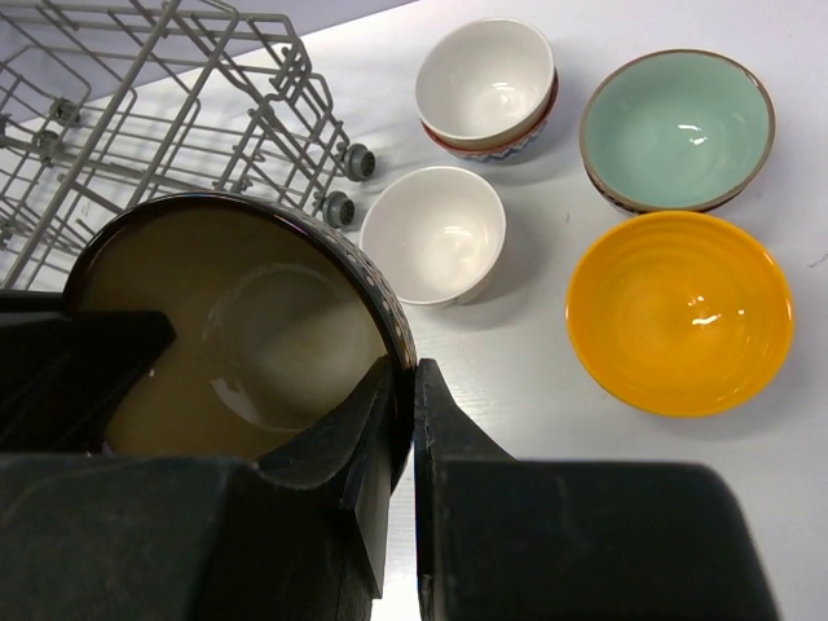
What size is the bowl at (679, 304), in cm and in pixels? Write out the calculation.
True size ≈ 12.9 cm
Opposite edges: (566, 314), (793, 314)
Size in the image = 793 − 566 = 227 px
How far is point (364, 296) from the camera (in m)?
0.126
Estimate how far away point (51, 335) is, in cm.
13.5
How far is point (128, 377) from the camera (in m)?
0.164
